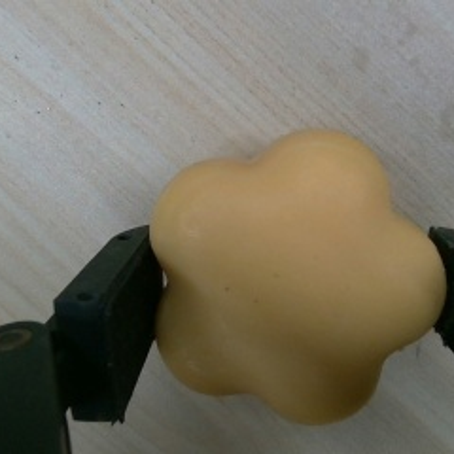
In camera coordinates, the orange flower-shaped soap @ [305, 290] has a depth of 7 centimeters.
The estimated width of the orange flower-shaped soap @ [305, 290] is 6 centimeters.
